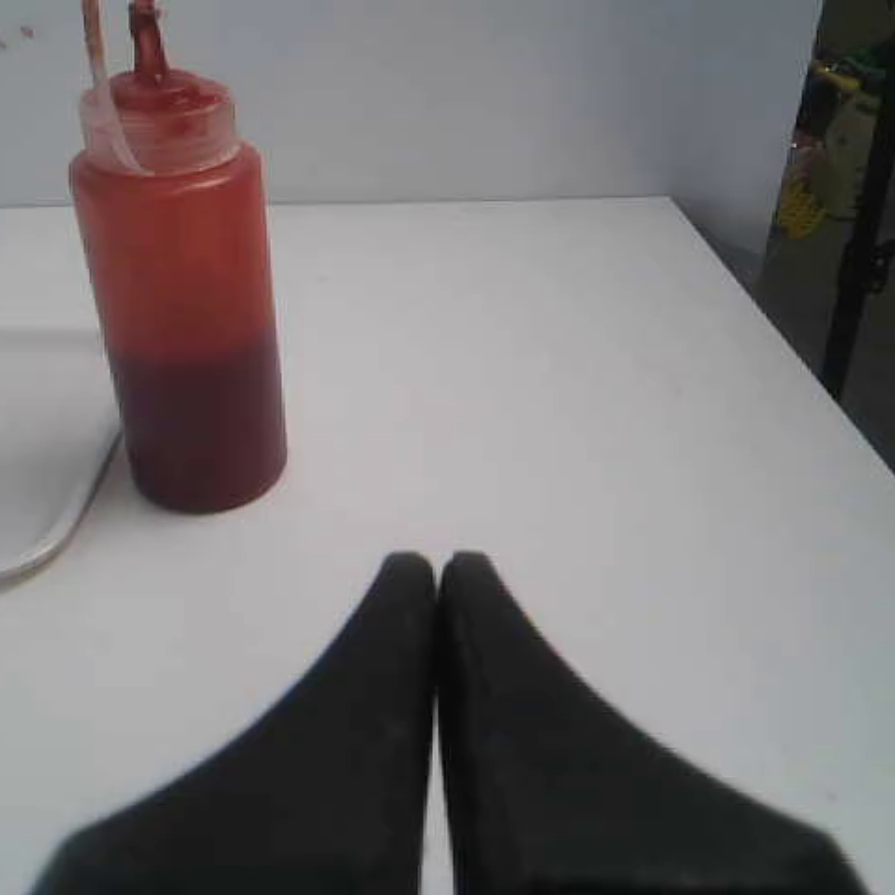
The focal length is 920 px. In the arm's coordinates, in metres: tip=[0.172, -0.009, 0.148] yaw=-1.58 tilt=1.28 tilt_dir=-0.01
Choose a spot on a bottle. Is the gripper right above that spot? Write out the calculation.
Bottle: pixel (183, 299)
Spot straight below the gripper: below the picture
Error right in the picture: about -0.085 m
Error up in the picture: about 0.220 m
Picture right, in the arm's axes = (cos(yaw), sin(yaw)) = (cos(-1.58), sin(-1.58)) = (-0.009, -1.000)
Picture up, in the arm's axes = (-sin(yaw), cos(yaw)) = (1.000, -0.009)
Move = error right * picture right + error up * picture up = -0.085 * (-0.009, -1.000) + 0.220 * (1.000, -0.009) = (0.221, 0.083) m
Goal = tip + move = (0.172, -0.009) + (0.221, 0.083) = (0.393, 0.074) m
Distance to move = sqrt(0.221^2 + 0.083^2) = 0.236 m
Lined up (within 0.02 m)? 0.236 >= 0.02, so no
